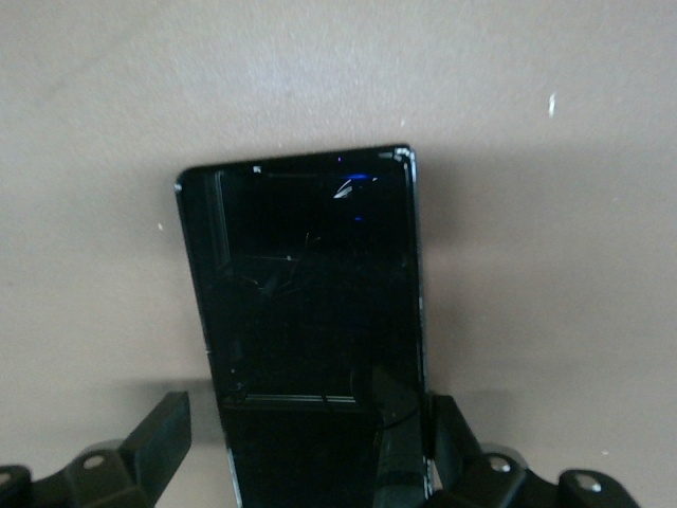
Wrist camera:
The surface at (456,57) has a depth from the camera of 11.3 cm.
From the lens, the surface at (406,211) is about 11.6 cm away.
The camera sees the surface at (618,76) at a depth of 11.2 cm.
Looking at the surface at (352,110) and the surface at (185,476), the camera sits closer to the surface at (352,110).
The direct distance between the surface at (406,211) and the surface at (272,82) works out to 5.3 cm.
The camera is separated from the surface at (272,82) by 11.7 cm.
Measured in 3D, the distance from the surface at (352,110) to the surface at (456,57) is 3.2 cm.
